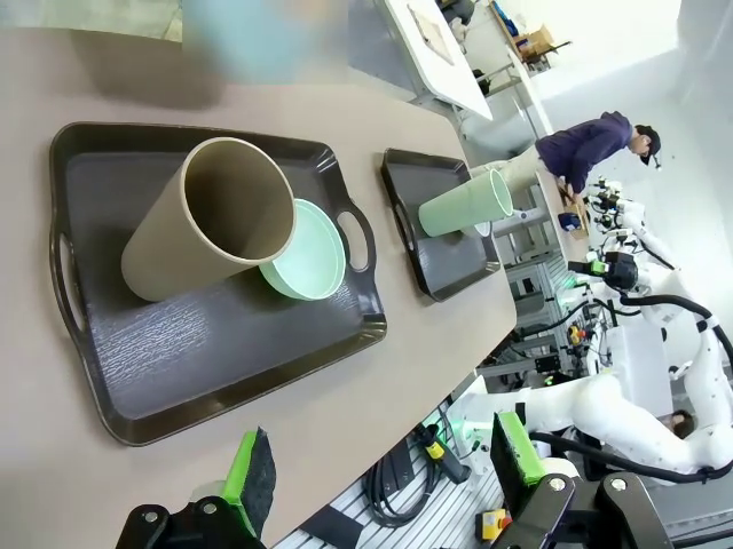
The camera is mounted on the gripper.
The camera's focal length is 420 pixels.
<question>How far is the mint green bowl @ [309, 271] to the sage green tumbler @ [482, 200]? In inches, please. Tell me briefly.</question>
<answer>About 14.5 in.</answer>
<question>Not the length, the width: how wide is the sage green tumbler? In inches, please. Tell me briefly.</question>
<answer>Roughly 2.9 in.</answer>
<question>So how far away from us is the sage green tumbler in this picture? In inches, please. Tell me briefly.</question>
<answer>About 26.6 in.</answer>
